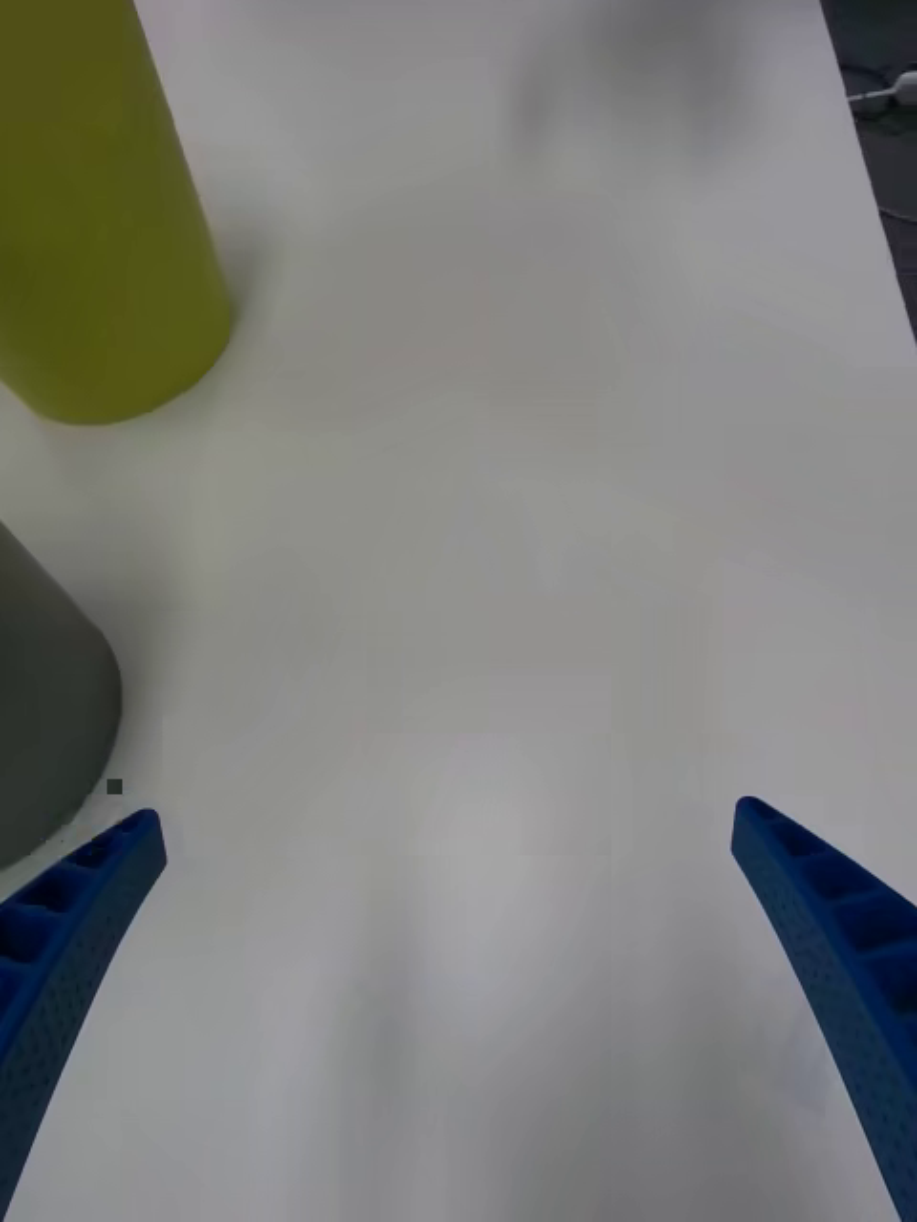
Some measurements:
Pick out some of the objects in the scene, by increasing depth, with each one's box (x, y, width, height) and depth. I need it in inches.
1. gray cup: [0, 525, 120, 342], 12.9 in
2. yellow-green cup: [0, 0, 231, 424], 16.0 in

